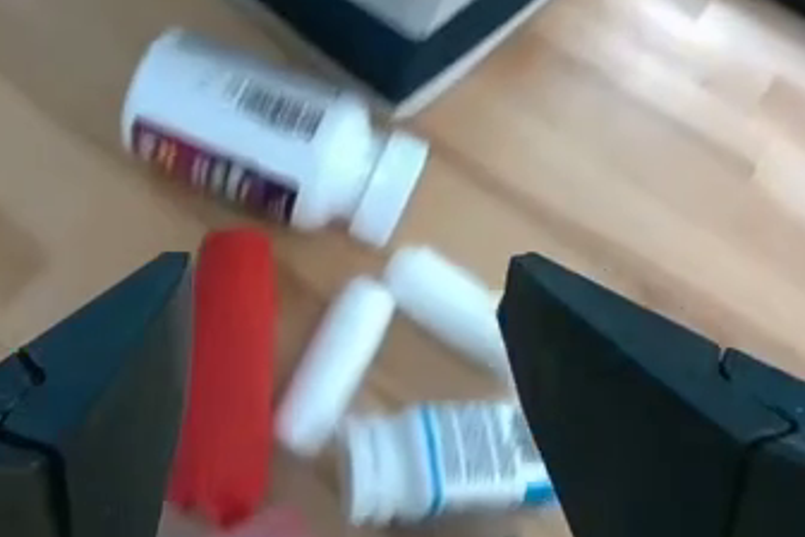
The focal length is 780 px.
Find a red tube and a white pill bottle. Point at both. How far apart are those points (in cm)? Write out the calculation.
Red tube: pixel (231, 363), depth ≈ 32.0 cm
White pill bottle: pixel (262, 161), depth ≈ 33.9 cm
Offset in the image plane ≈ 8.3 cm
Depth offset = 33.9 − 32.0 = 1.9 cm
Total distance = √(offset in the image plane² + depth offset²) = √(8.3² + 1.9²) = 8.5 cm
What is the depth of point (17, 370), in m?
0.07
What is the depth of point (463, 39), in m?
0.38
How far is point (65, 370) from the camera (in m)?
0.07
